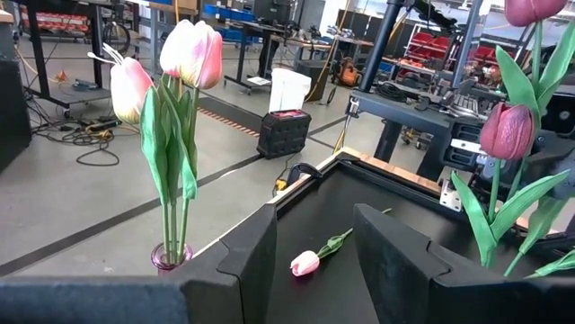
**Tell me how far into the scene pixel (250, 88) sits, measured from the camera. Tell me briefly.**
Measured from the camera, pixel (250, 88) is 464.3 cm away.

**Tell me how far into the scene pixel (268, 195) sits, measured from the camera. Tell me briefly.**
Measured from the camera, pixel (268, 195) is 214.2 cm away.

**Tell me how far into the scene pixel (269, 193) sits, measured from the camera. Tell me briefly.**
Measured from the camera, pixel (269, 193) is 217.8 cm away.

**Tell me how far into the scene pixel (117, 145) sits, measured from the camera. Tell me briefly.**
Measured from the camera, pixel (117, 145) is 235.1 cm away.

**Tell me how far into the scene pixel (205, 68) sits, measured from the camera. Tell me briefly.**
Measured from the camera, pixel (205, 68) is 21.3 cm away.

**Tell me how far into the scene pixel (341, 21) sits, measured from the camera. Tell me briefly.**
Measured from the camera, pixel (341, 21) is 519.5 cm away.

